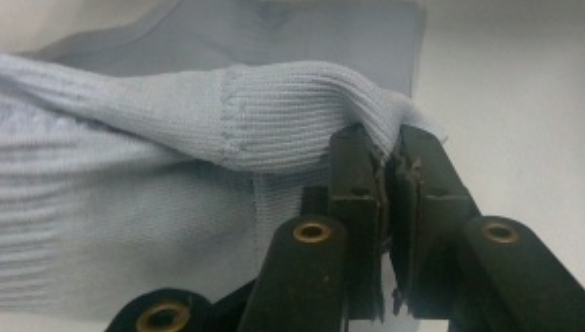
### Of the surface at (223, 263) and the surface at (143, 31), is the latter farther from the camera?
yes

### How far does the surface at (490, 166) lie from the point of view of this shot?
~20.3 centimetres

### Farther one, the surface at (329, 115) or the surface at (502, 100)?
the surface at (502, 100)

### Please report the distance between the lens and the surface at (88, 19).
~28.8 centimetres

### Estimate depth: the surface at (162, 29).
~25.7 centimetres

